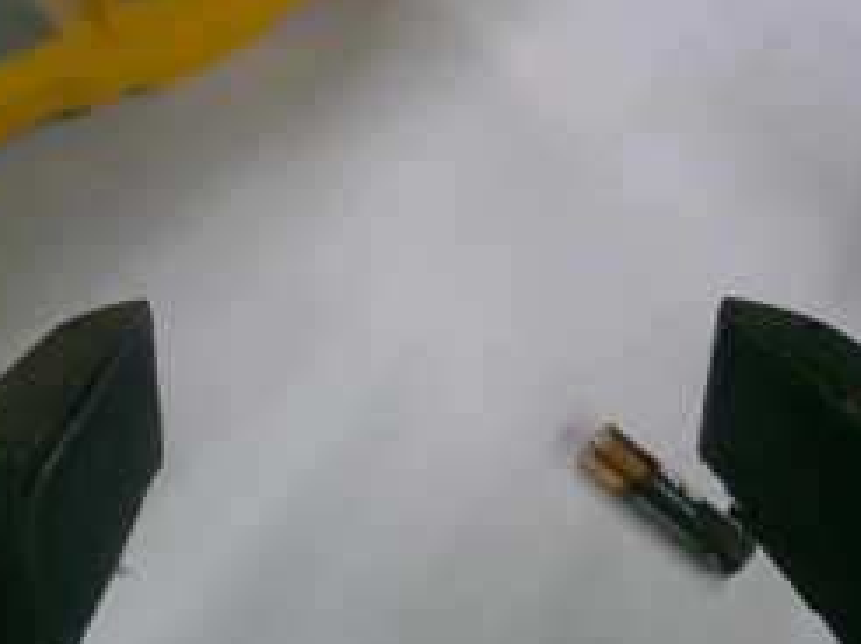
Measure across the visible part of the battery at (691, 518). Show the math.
True span ≈ 5.0 cm
Edges: (593, 443), (748, 562)
Span in pixels = sqrt((748 - 593)^2 + (562 - 443)^2) = 195 px
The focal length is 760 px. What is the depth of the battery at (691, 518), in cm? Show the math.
Distance from the camera = focal length * true span / span in pixels = 760 * 5.0 / 195 = 19.5 cm
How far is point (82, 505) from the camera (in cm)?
7.4
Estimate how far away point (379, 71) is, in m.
0.272
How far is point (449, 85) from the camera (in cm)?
27.8
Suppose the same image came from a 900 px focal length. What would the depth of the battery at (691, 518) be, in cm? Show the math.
Distance from the camera = focal length * true span / span in pixels = 900 * 5.0 / 195 = 23.1 cm
